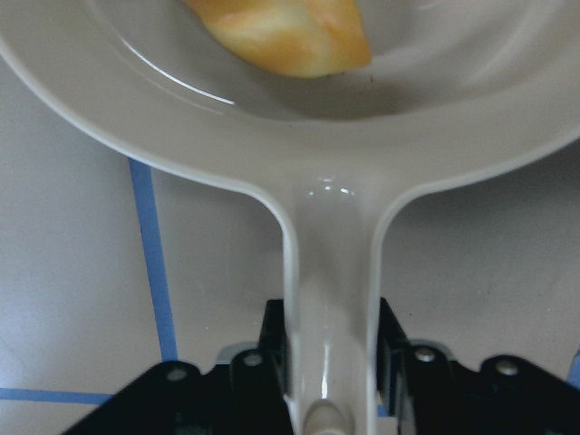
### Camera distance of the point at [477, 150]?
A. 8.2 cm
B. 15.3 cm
B.

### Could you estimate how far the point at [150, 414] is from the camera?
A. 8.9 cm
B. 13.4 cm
A.

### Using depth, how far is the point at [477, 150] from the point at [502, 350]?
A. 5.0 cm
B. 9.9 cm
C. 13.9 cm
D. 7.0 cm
C.

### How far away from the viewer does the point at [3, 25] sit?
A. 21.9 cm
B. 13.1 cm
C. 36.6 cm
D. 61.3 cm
B.

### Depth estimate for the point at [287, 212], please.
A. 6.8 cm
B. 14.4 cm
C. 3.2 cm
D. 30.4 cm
B.

